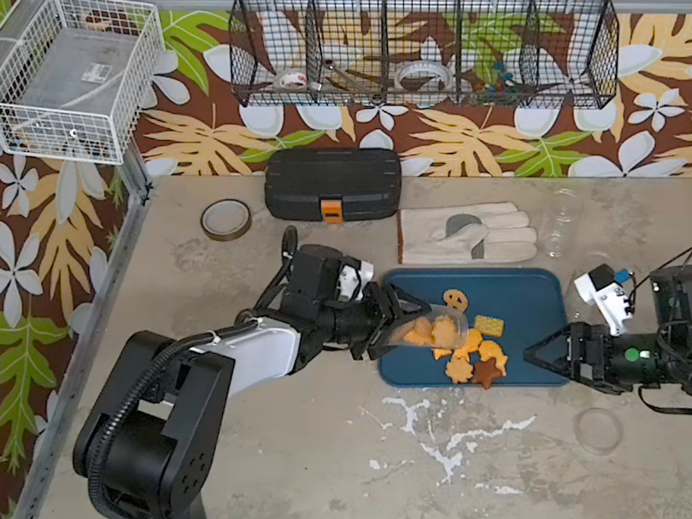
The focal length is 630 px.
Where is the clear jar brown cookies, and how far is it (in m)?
(559, 230), 1.115 m
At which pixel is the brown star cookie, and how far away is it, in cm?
(488, 372), 95.4 cm
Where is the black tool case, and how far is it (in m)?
(324, 185), 1.156 m
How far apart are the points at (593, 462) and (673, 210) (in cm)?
56.5
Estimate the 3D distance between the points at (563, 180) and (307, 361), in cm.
72.5
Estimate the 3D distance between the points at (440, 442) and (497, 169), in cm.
57.7
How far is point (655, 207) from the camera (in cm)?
120.9
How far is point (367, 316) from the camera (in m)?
0.844
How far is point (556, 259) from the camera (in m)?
1.126
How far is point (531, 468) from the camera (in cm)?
88.6
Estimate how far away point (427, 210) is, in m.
1.187
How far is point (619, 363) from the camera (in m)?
0.705
